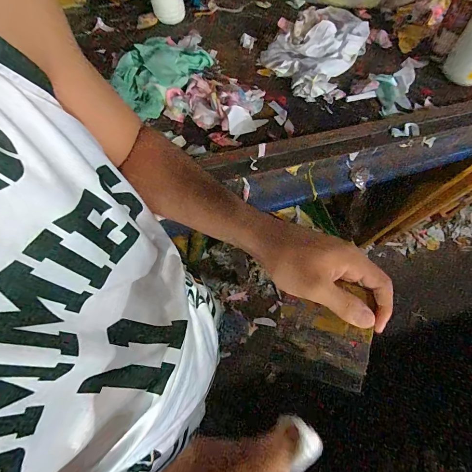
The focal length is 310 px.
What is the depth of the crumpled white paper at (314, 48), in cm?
75.5
